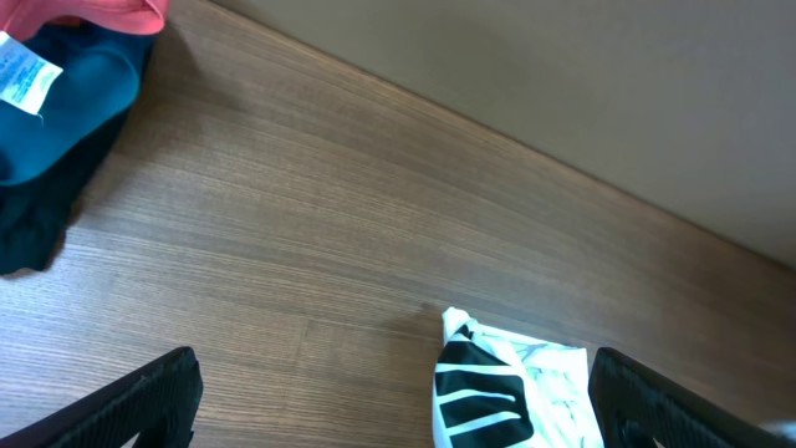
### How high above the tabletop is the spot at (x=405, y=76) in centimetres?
2.4 cm

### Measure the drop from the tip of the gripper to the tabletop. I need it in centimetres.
30.4 cm

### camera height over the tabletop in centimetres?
39.7 cm

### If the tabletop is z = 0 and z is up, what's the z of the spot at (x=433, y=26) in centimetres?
10.8 cm

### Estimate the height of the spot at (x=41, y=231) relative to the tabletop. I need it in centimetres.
1.7 cm

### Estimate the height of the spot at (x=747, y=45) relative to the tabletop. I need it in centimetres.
24.9 cm

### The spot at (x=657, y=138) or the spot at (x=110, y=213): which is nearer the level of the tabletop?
the spot at (x=110, y=213)

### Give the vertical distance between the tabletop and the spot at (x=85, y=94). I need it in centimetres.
8.9 cm

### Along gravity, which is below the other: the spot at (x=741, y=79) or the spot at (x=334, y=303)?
the spot at (x=334, y=303)

